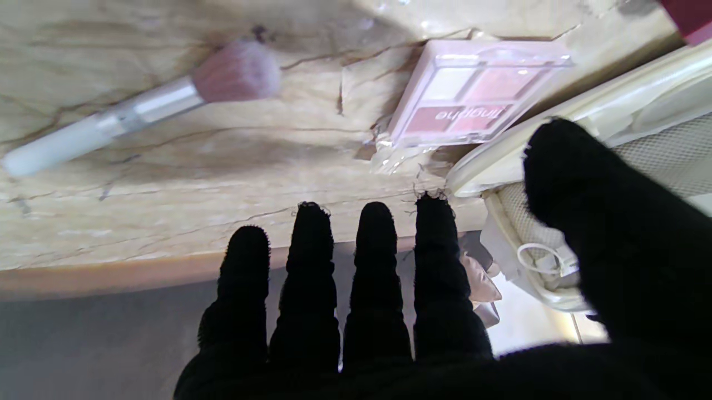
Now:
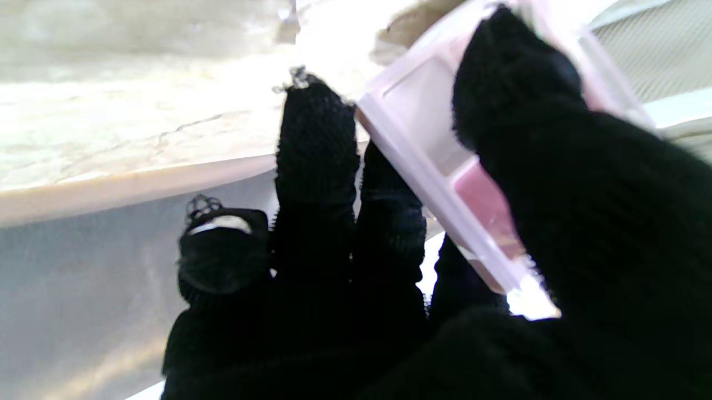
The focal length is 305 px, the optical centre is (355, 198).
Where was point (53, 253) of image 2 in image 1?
[105, 327]
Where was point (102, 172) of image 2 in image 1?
[167, 253]
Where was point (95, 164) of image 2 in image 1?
[167, 245]
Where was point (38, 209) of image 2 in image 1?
[103, 282]
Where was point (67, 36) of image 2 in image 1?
[223, 151]
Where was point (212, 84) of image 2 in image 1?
[295, 185]
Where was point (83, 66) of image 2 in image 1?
[218, 170]
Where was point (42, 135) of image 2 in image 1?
[152, 217]
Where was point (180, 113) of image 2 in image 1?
[259, 205]
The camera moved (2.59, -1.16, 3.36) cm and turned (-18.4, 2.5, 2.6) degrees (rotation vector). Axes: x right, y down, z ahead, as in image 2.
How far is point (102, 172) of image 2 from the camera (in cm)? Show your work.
In image 1: (167, 253)
Lens distortion: small
With the camera's turn undone = (167, 253) rotated by (18.4, -2.5, -2.6) degrees = (151, 163)
Disparity in x = 151 - 102 = 49 px
Pixels from centre = 151 - 355 = -204 px
Depth = (focal length × move right - pixels from centre × move ahead) / disparity = (305 × 2.59 - (-204) × 3.36) / 49 = (789.95 - (-685.44)) / 49 = 1475.39 / 49 = 30.1 cm
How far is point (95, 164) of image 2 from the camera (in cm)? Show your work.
In image 1: (167, 245)
Lens distortion: small
With the camera's turn undone = (167, 245) rotated by (18.4, -2.5, -2.6) degrees = (149, 155)
Disparity in x = 149 - 95 = 54 px
Pixels from centre = 149 - 355 = -206 px
Depth = (focal length × move right - pixels from centre × move ahead) / disparity = (305 × 2.59 - (-206) × 3.36) / 54 = (789.95 - (-692.16)) / 54 = 1482.11 / 54 = 27.4 cm
